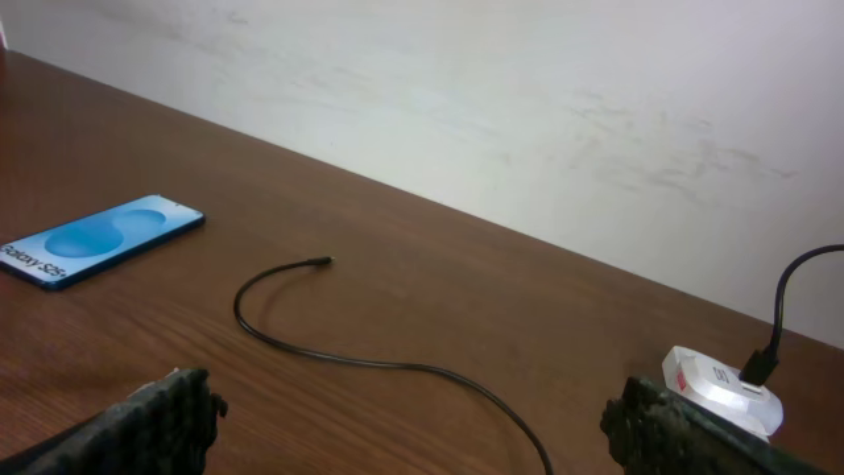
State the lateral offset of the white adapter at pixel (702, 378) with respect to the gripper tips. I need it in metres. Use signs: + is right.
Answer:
0.219
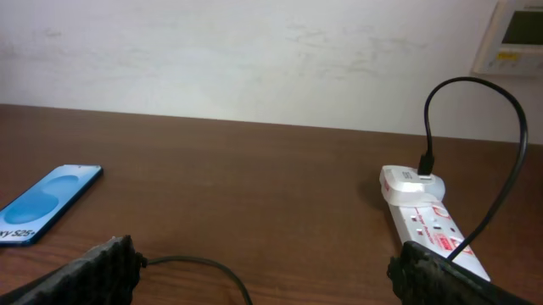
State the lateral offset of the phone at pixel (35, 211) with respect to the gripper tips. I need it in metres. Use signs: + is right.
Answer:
-0.296
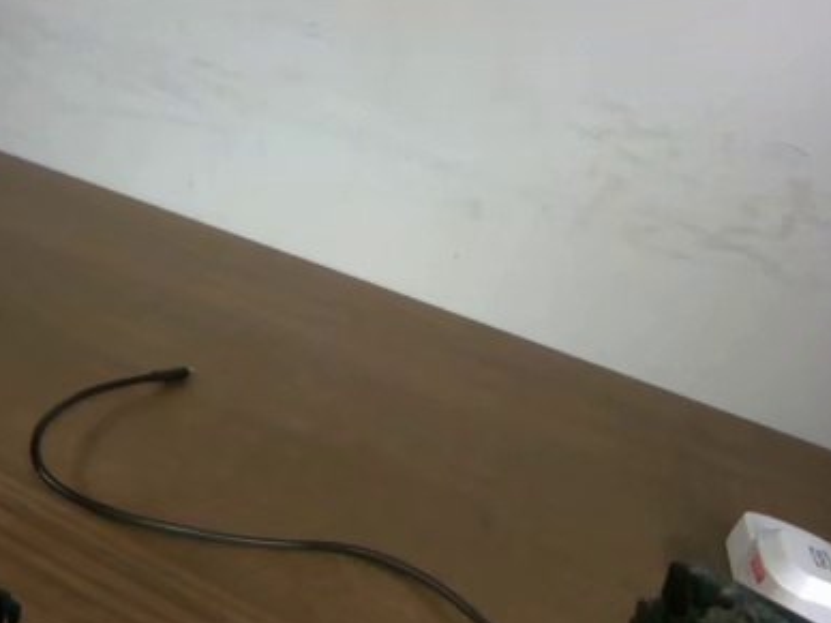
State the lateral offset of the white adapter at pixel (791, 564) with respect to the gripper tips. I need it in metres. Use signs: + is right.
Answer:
0.219
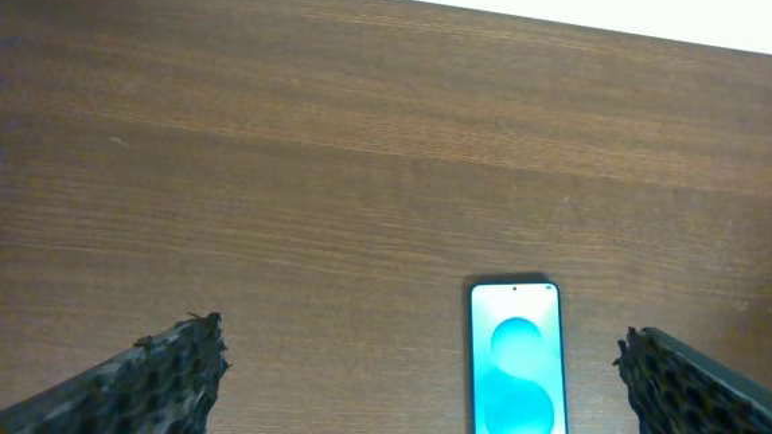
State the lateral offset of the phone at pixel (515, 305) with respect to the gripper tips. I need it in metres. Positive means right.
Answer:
0.070
